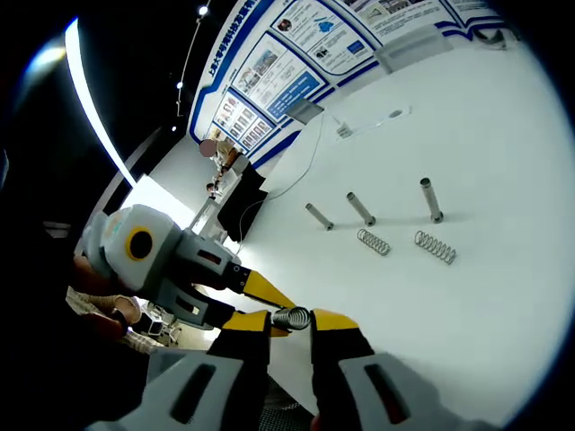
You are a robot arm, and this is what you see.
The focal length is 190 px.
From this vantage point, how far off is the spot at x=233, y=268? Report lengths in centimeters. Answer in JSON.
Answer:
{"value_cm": 14.7}
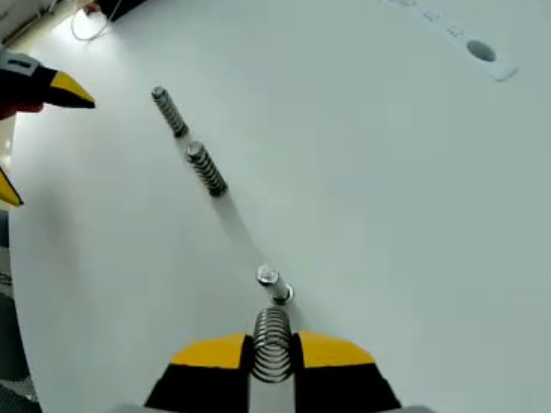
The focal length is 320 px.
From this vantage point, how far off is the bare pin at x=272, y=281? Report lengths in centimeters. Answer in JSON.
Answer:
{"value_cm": 15.7}
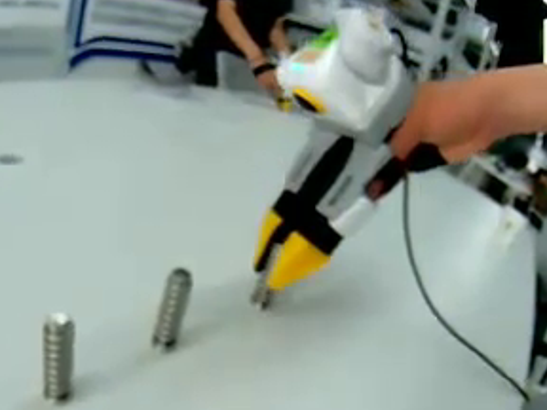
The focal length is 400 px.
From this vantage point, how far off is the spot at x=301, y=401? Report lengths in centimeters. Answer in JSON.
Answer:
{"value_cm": 23.7}
